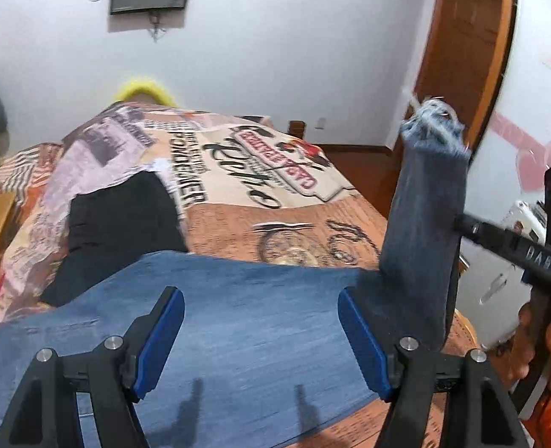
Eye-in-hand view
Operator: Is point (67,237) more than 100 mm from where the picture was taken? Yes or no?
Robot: yes
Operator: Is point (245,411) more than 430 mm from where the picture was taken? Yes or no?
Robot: no
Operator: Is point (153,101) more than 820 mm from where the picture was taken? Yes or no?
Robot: yes
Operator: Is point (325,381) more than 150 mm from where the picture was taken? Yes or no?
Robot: yes
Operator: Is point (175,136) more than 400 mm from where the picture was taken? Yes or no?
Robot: yes
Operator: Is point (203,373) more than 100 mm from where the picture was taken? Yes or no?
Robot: yes
